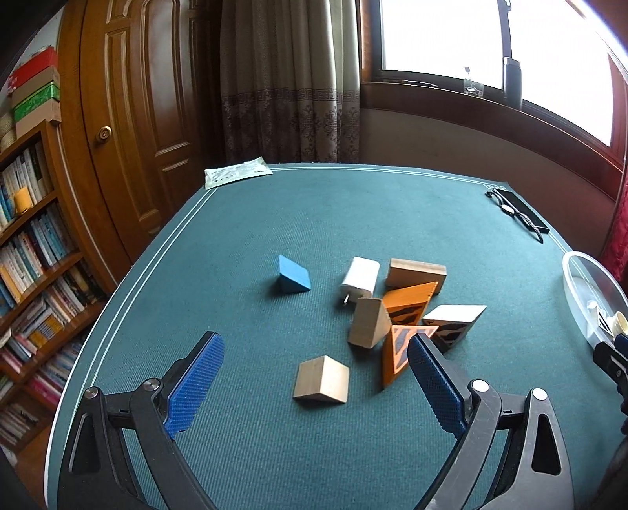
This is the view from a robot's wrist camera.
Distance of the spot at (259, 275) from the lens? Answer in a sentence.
It's 25.7 centimetres away.
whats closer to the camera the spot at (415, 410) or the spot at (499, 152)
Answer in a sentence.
The spot at (415, 410) is nearer the lens.
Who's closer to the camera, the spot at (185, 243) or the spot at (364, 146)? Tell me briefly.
The spot at (185, 243), I think.
